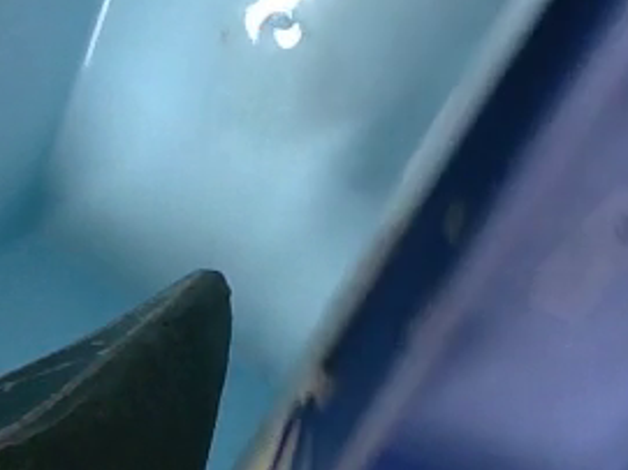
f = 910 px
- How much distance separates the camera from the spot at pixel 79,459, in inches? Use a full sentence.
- The estimated depth of the spot at pixel 79,459 from the camera is 3.7 inches.
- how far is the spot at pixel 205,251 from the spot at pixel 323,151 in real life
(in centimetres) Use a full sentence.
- In the real scene, the spot at pixel 323,151 and the spot at pixel 205,251 are separated by 4.0 centimetres, point to point.
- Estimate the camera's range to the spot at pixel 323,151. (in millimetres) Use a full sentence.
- The spot at pixel 323,151 sits 177 millimetres from the camera.
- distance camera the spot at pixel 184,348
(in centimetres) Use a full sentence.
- The estimated depth of the spot at pixel 184,348 from the camera is 12.6 centimetres.
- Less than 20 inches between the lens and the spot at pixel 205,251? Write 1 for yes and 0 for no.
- 1
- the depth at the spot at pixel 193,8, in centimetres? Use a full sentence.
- The depth of the spot at pixel 193,8 is 17.3 centimetres.
